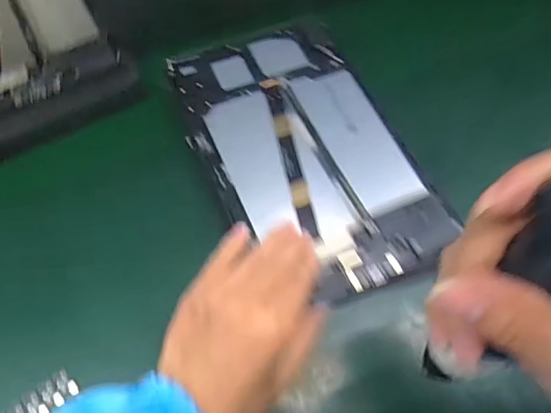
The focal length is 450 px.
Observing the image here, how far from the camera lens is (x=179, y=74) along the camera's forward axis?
14.98 inches

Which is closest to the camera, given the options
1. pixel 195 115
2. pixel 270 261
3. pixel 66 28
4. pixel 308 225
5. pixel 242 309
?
pixel 242 309

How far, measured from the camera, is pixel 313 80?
378 mm

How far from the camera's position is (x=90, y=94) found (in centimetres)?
38.8

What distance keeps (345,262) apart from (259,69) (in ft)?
0.607

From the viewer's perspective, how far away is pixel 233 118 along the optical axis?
14.36 inches

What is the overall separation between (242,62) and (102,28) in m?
0.142

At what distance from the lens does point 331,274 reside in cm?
30.9

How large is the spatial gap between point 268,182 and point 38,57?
0.235m

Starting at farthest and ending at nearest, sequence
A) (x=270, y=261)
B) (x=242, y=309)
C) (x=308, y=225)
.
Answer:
1. (x=308, y=225)
2. (x=270, y=261)
3. (x=242, y=309)

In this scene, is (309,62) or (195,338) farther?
(309,62)

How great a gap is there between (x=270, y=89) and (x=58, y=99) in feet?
0.580

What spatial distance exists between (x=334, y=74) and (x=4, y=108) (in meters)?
0.275

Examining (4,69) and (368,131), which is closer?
(368,131)

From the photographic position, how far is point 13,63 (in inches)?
15.75

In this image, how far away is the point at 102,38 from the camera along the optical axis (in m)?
0.414

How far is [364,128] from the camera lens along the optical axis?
0.356m

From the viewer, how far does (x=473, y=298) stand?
149 millimetres

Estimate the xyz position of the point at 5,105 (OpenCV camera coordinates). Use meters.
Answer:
(-0.223, -0.084, 0.382)

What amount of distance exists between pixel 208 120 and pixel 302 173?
0.089m

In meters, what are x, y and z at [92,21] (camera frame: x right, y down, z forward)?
(-0.169, -0.172, 0.425)

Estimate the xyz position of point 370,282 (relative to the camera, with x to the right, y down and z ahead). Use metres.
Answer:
(0.064, 0.051, 0.300)

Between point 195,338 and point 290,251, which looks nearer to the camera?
point 195,338
